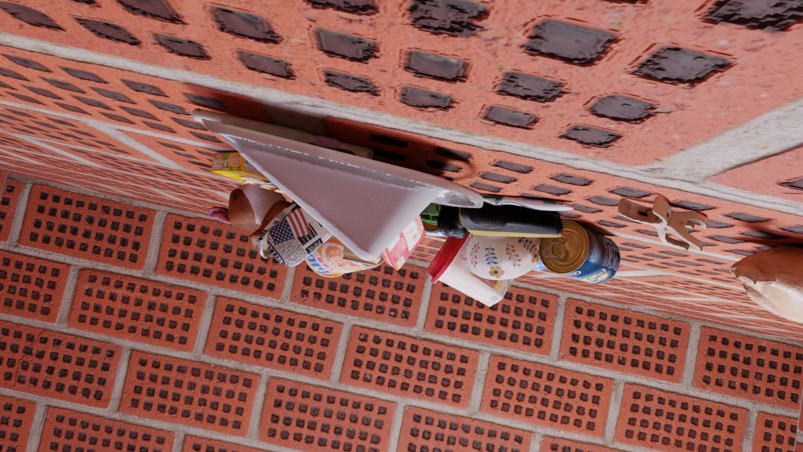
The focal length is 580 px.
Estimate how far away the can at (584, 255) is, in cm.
83.2
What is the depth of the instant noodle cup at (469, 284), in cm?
95.1
